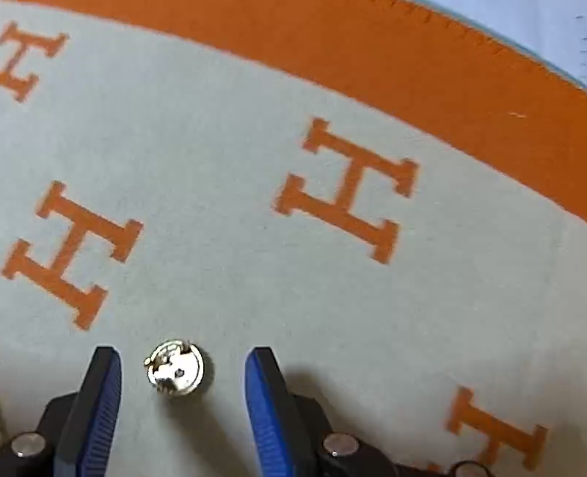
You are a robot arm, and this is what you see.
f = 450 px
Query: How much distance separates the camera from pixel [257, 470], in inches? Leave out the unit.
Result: 5.3
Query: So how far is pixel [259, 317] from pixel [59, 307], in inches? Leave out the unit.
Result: 2.9
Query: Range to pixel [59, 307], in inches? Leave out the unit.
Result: 5.7
